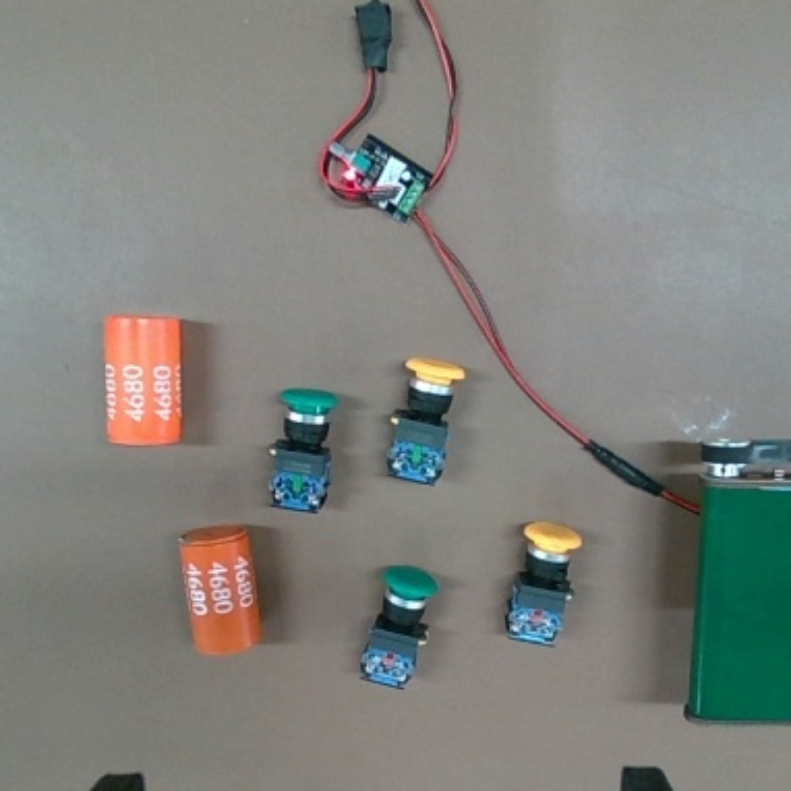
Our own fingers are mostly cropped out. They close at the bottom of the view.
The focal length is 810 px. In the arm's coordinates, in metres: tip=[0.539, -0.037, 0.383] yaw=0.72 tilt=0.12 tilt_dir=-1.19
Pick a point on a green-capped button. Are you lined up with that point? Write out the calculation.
Green-capped button: pixel (406, 580)
Going straight down, the gripper lands at: (446, 461)
Offset right in the picture ≈ -0.027 m
Offset up in the picture ≈ -0.076 m
Picture right, in the arm's axes = (cos(yaw), sin(yaw)) = (cos(0.72), sin(0.72)) = (0.752, 0.659)
Picture up, in the arm's axes = (-sin(yaw), cos(yaw)) = (-0.659, 0.752)
Move = offset right · picture right + offset up · picture up = -0.027 · (0.752, 0.659) + (-0.076) · (-0.659, 0.752) = (0.030, -0.075) m
New position = tip + move = (0.539, -0.037) + (0.030, -0.075) = (0.569, -0.112) m
Distance to move = √(0.030² + (-0.075)²) = 0.081 m
Lined up (within 0.02 m)? 0.081 ≥ 0.02, so no
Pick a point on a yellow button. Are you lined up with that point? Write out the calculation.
Yellow button: pixel (560, 539)
Going straight down, the gripper lands at: (446, 461)
Offset right in the picture ≈ 0.075 m
Offset up in the picture ≈ -0.047 m
Picture right, in the arm's axes = (cos(yaw), sin(yaw)) = (cos(0.72), sin(0.72)) = (0.752, 0.659)
Picture up, in the arm's axes = (-sin(yaw), cos(yaw)) = (-0.659, 0.752)
Move = offset right · picture right + offset up · picture up = 0.075 · (0.752, 0.659) + (-0.047) · (-0.659, 0.752) = (0.087, 0.014) m
New position = tip + move = (0.539, -0.037) + (0.087, 0.014) = (0.626, -0.023) m
Distance to move = √(0.087² + 0.014²) = 0.088 m
Lined up (within 0.02 m)? 0.088 ≥ 0.02, so no
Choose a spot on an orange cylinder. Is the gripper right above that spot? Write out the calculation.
Orange cylinder: pixel (145, 413)
Going straight down, the gripper lands at: (446, 461)
Offset right in the picture ≈ -0.188 m
Offset up in the picture ≈ 0.041 m
Picture right, in the arm's axes = (cos(yaw), sin(yaw)) = (cos(0.72), sin(0.72)) = (0.752, 0.659)
Picture up, in the arm's axes = (-sin(yaw), cos(yaw)) = (-0.659, 0.752)
Move = offset right · picture right + offset up · picture up = -0.188 · (0.752, 0.659) + 0.041 · (-0.659, 0.752) = (-0.168, -0.093) m
New position = tip + move = (0.539, -0.037) + (-0.168, -0.093) = (0.371, -0.130) m
Distance to move = √((-0.168)² + (-0.093)²) = 0.192 m
Lined up (within 0.02 m)? 0.192 ≥ 0.02, so no
